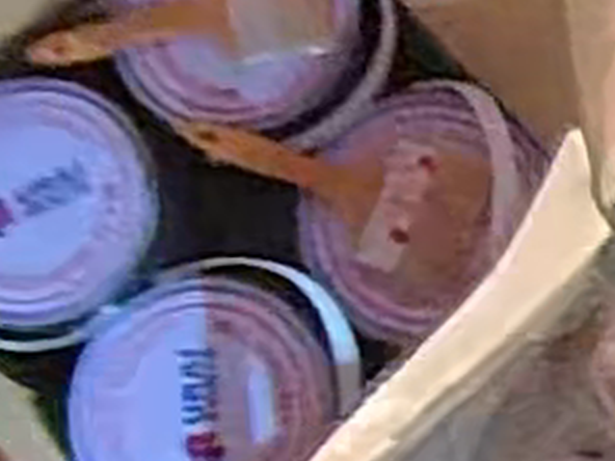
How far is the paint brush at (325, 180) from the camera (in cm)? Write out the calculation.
Edges: (182, 139), (485, 164)
Real size across the view: about 18.8 cm
Size in the image = sqrt((485 - 182)^2 + (164 - 139)^2) = 304 px
Focal length: about 1550 px
Depth = focal length * real size / size in the image = 1550 * 18.8 / 304 = 95.9 cm
